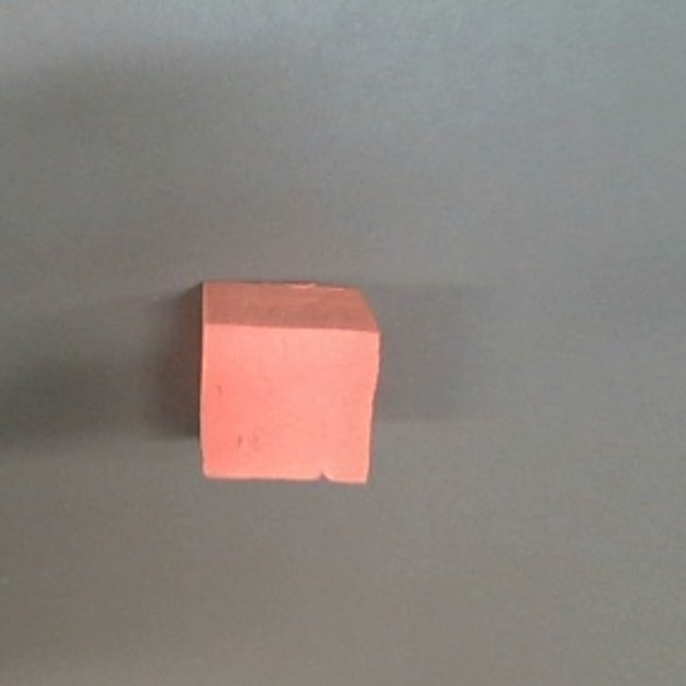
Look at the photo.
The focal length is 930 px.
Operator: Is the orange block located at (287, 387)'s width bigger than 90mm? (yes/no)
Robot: no
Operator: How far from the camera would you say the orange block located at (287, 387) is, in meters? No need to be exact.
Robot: 0.33m
